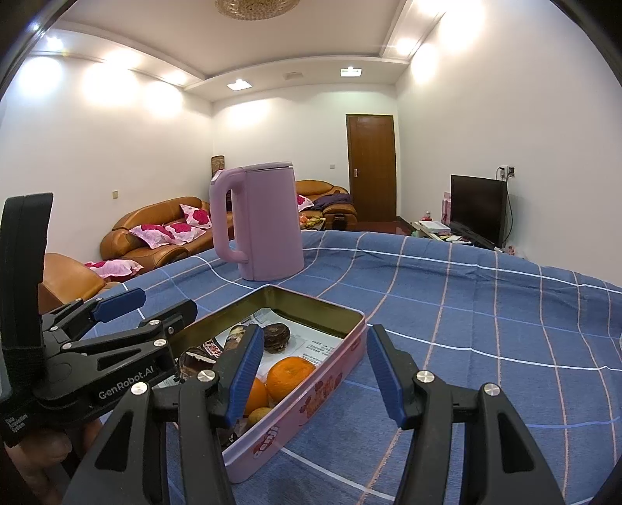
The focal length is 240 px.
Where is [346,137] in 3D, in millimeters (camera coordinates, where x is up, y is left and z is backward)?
(2350, -599, -3838)

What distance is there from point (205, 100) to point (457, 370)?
5254mm

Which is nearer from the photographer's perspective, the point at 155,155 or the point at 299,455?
the point at 299,455

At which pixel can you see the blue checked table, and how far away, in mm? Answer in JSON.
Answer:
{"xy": [486, 311], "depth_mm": 281}

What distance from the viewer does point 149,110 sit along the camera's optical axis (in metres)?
2.191

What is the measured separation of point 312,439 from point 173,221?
10.432 ft

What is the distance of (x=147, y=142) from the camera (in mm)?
2327

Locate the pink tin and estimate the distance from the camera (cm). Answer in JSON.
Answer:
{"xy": [307, 408], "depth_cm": 16.6}

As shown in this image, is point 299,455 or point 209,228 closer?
point 299,455

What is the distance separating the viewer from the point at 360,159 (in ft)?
13.025

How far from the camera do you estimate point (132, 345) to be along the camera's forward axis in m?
0.102

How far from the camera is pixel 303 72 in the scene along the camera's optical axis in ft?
9.763

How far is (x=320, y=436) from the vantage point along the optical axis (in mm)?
155

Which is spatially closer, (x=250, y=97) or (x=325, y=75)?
(x=325, y=75)

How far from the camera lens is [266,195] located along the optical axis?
0.396 m

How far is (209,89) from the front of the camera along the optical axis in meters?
3.111

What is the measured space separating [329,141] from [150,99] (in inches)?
123.45

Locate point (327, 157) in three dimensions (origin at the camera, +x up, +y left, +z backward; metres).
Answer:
(1.986, -0.254, -3.985)

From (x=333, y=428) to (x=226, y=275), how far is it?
1.243 feet
